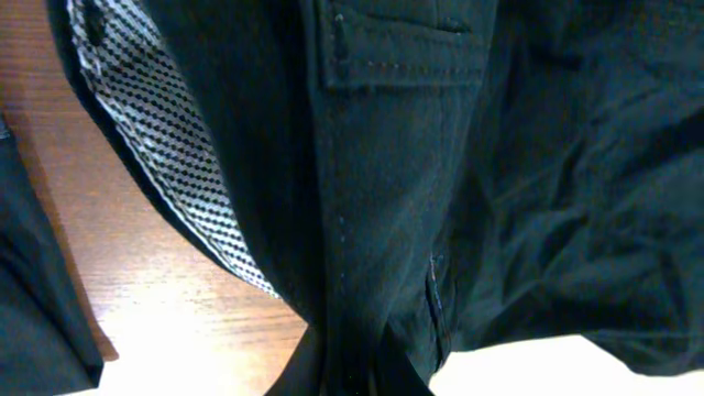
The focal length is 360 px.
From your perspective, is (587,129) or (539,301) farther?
(539,301)

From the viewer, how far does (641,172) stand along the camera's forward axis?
0.787 ft

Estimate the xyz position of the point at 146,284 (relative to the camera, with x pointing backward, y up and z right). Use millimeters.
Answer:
(-258, -62, -151)

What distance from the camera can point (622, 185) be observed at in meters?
0.24

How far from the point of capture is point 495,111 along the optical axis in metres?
0.23

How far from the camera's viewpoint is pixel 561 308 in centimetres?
26.2

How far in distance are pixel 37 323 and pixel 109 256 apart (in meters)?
0.06

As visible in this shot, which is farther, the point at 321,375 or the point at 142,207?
the point at 142,207

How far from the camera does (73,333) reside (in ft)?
0.84

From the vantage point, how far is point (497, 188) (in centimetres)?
24.5

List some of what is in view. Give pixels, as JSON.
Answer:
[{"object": "pale dotted lining strip", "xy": [165, 143]}, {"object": "shorts", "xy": [385, 165]}]

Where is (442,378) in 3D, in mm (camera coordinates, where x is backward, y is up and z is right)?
(-297, -151, 74)

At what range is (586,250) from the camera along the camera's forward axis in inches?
9.93

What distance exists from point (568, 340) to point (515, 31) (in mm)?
245

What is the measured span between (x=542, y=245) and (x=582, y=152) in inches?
2.71

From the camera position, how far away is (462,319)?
26.2 centimetres

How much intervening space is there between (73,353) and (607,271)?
39.1cm
